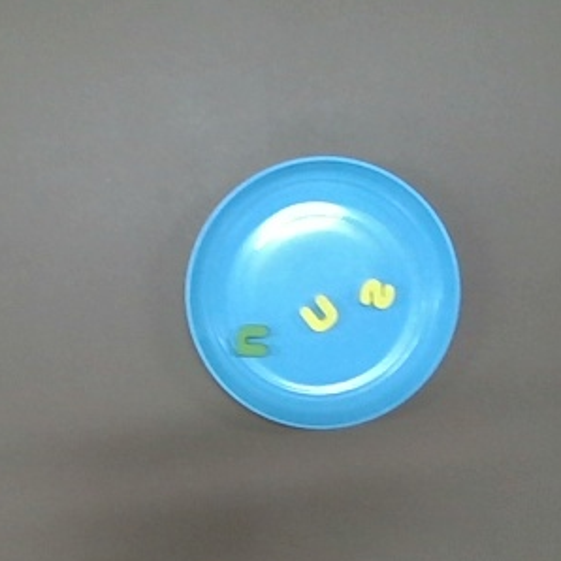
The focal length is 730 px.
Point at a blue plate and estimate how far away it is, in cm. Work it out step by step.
Position in the image: (324, 273)
Opposite edges: (187, 292), (458, 292)
Apparent size = 458 − 187 = 271 px
Real size ≈ 19.6 cm
Depth = focal length × real size / apparent size = 730 × 19.6 / 271 = 52.8 cm
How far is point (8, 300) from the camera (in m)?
0.558
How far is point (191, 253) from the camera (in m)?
0.548
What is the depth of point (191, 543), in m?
0.579
